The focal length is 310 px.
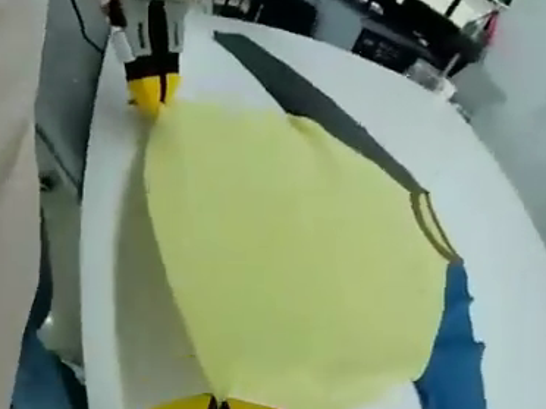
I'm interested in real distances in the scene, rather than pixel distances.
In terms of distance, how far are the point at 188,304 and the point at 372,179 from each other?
11.57 inches

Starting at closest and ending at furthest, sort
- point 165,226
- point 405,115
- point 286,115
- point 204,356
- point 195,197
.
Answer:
point 204,356 → point 165,226 → point 195,197 → point 286,115 → point 405,115

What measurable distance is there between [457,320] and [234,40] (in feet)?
1.955

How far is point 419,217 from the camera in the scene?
0.401 m

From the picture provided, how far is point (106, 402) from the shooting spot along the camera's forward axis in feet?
0.477

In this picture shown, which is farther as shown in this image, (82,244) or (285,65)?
(285,65)

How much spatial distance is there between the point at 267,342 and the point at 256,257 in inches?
2.86

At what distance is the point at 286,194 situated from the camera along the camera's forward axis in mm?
321

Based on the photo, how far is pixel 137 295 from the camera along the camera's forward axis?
200mm

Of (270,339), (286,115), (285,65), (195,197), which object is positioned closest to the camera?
(270,339)

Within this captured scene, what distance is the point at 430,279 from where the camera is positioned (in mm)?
334

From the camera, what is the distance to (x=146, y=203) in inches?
9.93

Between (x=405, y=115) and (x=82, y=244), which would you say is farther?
(x=405, y=115)

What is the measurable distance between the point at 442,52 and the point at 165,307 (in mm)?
2969

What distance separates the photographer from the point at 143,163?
0.915ft

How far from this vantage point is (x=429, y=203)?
0.442 metres

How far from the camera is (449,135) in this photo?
740mm

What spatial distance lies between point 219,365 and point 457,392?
272 millimetres

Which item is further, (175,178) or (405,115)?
(405,115)

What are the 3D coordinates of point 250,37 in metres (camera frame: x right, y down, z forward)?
(-0.032, -0.362, 0.601)

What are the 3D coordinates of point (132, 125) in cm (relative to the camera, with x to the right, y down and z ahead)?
(-14.8, -9.2, 30.9)

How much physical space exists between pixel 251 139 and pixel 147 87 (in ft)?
0.450

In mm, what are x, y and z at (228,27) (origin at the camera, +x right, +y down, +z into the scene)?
(-78, -399, 609)
